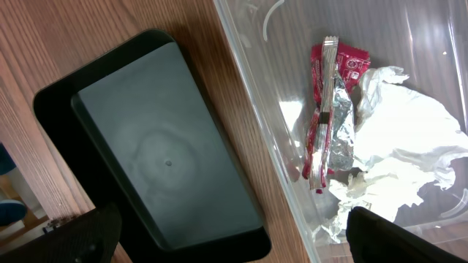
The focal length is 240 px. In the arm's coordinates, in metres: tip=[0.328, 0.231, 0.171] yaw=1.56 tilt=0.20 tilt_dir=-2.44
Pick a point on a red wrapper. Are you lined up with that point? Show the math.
Red wrapper: at (353, 61)
Spot straight below the gripper: (254, 114)
Offset right in the picture ≈ 0.081 m
Offset up in the picture ≈ 0.059 m
Picture right, in the arm's axes = (cos(yaw), sin(yaw)) = (cos(1.56), sin(1.56)) = (0.011, 1.000)
Picture up, in the arm's axes = (-sin(yaw), cos(yaw)) = (-1.000, 0.011)
Move = offset right × picture right + offset up × picture up = 0.081 × (0.011, 1.000) + 0.059 × (-1.000, 0.011) = (-0.058, 0.082) m
Target = tip + move = (0.328, 0.231) + (-0.058, 0.082) = (0.270, 0.313) m
Distance to move = √((-0.058)² + 0.082²) = 0.100 m
Lined up (within 0.02 m)? 0.100 ≥ 0.02, so no
